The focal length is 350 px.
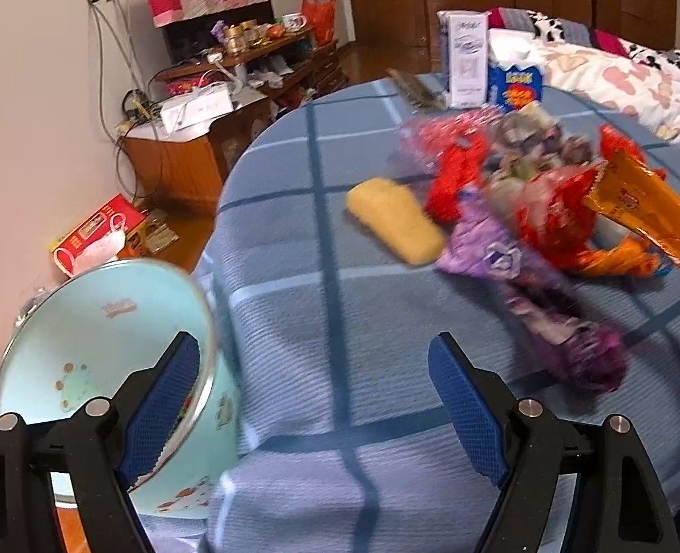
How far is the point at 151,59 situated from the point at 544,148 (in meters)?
1.605

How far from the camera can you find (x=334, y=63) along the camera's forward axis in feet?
6.549

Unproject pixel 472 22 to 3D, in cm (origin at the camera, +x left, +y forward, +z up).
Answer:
(-17.1, 32.5, 30.4)

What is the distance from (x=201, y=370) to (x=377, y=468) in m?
0.118

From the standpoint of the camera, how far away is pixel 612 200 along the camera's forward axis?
157 mm

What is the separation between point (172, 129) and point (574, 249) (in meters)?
1.169

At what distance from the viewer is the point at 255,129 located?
1.319m

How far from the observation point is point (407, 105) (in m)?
0.424

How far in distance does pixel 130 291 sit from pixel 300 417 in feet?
0.736

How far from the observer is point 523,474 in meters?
0.056

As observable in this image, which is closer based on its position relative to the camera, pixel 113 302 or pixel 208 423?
pixel 208 423

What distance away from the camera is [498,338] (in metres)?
0.179

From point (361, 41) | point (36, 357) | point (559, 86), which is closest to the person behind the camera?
point (36, 357)

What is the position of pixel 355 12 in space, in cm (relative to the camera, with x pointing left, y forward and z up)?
(-24.2, 320.0, 301.2)

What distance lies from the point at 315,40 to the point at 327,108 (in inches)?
67.55

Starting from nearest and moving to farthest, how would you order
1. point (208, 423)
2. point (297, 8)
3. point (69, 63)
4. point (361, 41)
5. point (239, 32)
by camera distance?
1. point (208, 423)
2. point (69, 63)
3. point (239, 32)
4. point (297, 8)
5. point (361, 41)

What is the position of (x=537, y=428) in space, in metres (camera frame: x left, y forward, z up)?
(-0.047, 0.068, -0.036)

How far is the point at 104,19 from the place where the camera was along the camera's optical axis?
867 millimetres

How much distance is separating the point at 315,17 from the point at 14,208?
6.024 ft

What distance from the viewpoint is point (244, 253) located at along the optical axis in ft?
0.803

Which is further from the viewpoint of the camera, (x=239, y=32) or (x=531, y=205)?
(x=239, y=32)

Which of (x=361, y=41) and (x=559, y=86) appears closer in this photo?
(x=559, y=86)

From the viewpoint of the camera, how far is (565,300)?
6.62 inches
